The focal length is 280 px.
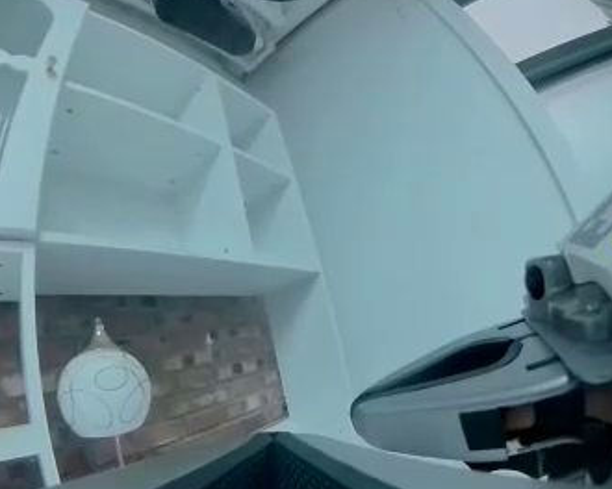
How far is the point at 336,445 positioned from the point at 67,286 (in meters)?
0.566

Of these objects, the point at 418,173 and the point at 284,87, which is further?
the point at 284,87

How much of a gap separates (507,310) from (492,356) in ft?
2.715

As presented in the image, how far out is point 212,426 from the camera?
0.637m

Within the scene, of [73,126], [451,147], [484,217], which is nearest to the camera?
[73,126]

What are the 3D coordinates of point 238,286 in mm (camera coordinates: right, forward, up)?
(-185, 748, -113)

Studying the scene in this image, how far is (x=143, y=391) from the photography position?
1.007ft

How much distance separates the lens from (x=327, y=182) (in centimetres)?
119.2

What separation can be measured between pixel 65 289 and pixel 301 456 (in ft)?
1.904

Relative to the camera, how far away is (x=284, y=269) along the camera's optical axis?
2.326 feet

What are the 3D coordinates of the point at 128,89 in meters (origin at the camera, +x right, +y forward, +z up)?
(-0.509, 0.713, 0.489)

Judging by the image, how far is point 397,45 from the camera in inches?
44.31

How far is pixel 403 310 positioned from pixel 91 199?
970 mm

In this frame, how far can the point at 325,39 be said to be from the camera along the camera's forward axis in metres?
1.347

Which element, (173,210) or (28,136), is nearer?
(28,136)

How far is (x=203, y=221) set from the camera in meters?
0.694

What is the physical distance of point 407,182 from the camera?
1.015m

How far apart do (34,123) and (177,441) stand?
735 millimetres

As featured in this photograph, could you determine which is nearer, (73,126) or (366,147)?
(73,126)

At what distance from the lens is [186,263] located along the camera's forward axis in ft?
1.615

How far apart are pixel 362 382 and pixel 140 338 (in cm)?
70.1

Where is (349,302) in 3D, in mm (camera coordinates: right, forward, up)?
(162, 1010, -210)

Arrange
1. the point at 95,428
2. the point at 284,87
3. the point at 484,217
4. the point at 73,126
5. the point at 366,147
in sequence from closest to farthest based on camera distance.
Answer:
the point at 95,428
the point at 73,126
the point at 484,217
the point at 366,147
the point at 284,87
